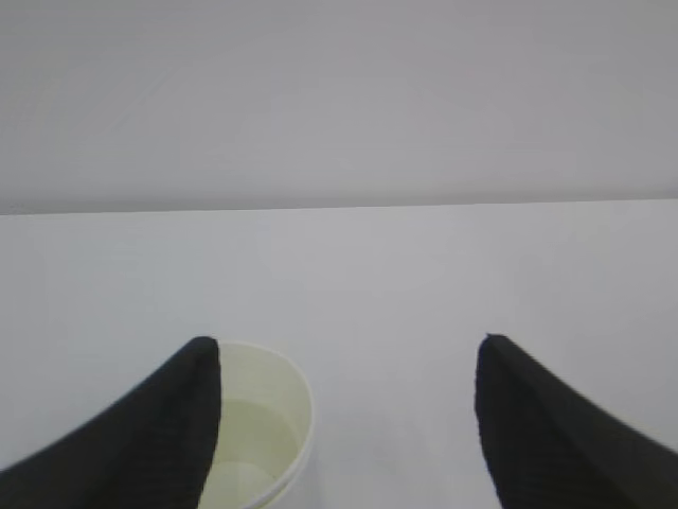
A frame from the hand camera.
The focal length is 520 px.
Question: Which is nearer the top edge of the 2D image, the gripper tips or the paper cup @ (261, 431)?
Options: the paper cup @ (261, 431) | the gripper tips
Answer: the gripper tips

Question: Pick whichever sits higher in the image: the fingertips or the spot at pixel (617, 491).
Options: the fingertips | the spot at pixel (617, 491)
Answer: the fingertips

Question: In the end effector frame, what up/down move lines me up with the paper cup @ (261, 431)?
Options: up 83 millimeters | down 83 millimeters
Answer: down 83 millimeters

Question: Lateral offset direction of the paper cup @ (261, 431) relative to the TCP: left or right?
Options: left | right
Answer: left

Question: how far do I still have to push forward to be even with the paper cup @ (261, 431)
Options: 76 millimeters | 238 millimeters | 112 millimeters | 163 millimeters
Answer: 76 millimeters

